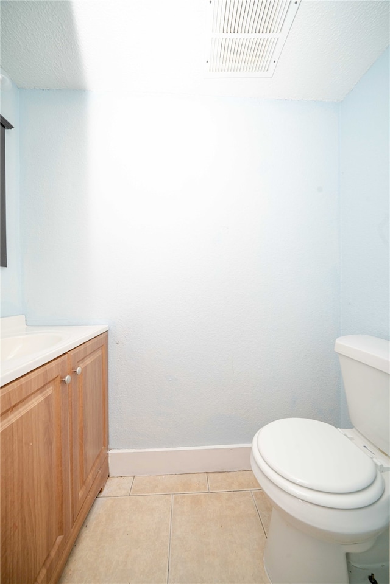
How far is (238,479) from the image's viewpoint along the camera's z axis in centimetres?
142

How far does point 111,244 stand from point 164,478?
4.43 ft

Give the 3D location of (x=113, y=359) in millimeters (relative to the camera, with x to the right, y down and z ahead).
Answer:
(-468, 388, 1453)

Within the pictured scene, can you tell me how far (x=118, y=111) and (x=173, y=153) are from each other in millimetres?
386

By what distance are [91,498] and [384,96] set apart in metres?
2.34

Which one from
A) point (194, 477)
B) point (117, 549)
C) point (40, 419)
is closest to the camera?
point (40, 419)

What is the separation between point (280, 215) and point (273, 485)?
1.30m

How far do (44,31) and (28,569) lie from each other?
1.94 m

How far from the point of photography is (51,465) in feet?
2.64

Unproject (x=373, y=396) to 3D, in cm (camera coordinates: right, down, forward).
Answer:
(69, 41, 99)

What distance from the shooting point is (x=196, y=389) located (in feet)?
4.86

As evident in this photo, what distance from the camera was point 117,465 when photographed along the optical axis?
56.6 inches

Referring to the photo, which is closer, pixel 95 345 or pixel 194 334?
pixel 95 345

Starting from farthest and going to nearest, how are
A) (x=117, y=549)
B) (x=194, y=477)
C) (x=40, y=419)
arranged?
(x=194, y=477), (x=117, y=549), (x=40, y=419)

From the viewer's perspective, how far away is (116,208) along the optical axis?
145 cm

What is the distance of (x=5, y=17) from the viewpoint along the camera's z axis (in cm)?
104

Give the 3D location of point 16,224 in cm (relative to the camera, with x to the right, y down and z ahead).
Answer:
(-98, -37, 139)

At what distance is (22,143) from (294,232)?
1615 mm

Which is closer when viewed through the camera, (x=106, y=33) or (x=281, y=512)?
(x=281, y=512)

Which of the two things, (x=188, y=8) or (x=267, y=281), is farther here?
(x=267, y=281)

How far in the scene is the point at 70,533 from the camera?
0.95 metres

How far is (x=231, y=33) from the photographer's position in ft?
3.66

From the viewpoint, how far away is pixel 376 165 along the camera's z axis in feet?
4.17
